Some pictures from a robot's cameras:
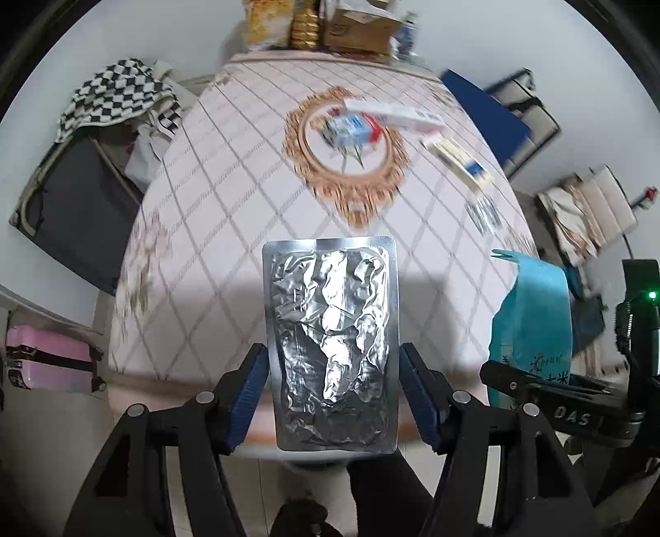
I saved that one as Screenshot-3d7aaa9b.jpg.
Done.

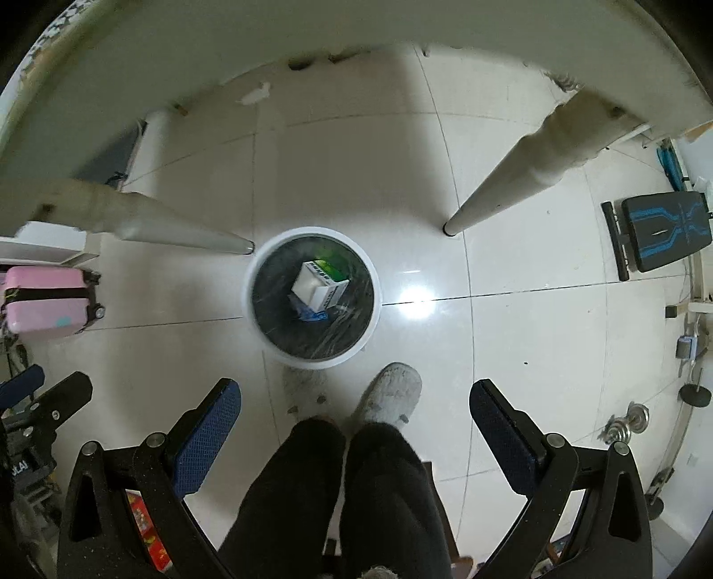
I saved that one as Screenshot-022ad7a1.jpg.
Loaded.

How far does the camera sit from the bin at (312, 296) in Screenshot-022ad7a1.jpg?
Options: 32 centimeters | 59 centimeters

59 centimeters

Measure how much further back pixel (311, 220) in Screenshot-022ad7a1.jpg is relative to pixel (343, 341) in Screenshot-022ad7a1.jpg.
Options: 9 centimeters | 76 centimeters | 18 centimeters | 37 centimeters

18 centimeters

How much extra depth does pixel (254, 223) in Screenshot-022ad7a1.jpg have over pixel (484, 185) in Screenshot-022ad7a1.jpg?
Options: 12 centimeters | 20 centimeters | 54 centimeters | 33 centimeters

33 centimeters

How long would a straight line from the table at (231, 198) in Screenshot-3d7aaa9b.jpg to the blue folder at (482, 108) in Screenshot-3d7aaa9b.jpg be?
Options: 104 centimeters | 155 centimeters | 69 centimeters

104 centimeters

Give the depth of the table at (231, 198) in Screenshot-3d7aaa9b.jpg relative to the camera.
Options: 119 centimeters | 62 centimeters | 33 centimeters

33 centimeters

